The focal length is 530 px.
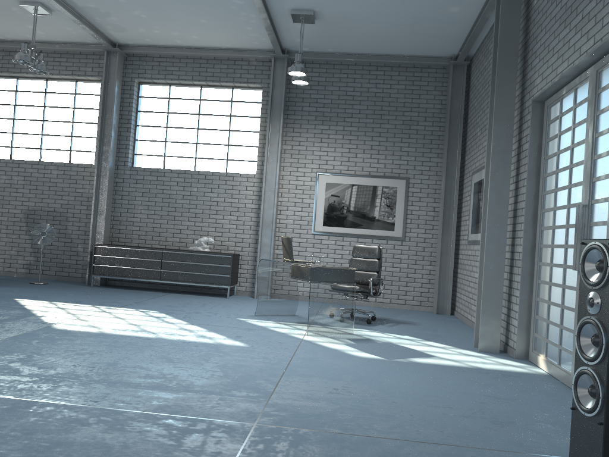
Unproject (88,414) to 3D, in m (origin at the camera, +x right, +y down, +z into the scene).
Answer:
(-1.12, 0.96, 2.73)

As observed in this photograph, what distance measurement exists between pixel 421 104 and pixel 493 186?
3.55 metres

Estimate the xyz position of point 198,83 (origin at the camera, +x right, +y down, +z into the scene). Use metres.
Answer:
(-1.80, -2.46, 8.94)

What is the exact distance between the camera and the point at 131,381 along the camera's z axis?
3.38 metres

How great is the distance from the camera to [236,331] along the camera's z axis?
5.42 m

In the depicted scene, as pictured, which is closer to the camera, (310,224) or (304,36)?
(304,36)

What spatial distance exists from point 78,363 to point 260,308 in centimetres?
307

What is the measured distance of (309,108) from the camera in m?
8.65

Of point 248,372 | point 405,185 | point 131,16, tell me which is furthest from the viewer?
point 405,185

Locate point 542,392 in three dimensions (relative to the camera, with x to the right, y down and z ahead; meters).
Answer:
(1.73, 1.19, 3.84)

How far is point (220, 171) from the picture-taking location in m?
8.96

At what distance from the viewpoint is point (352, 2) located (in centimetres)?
661

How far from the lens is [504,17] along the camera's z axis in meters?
5.33

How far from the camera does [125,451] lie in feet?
7.58

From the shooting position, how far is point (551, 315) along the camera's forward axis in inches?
178

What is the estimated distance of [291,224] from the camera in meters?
8.62

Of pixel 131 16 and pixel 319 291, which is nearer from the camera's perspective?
pixel 319 291

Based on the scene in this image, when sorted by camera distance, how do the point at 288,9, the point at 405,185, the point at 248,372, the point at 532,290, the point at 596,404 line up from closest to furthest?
1. the point at 596,404
2. the point at 248,372
3. the point at 532,290
4. the point at 288,9
5. the point at 405,185

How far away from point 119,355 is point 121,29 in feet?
19.3

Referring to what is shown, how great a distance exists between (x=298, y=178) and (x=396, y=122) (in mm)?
1829

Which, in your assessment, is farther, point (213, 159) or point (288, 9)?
point (213, 159)

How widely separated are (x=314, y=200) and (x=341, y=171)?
649 millimetres

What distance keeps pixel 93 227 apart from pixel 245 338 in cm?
475
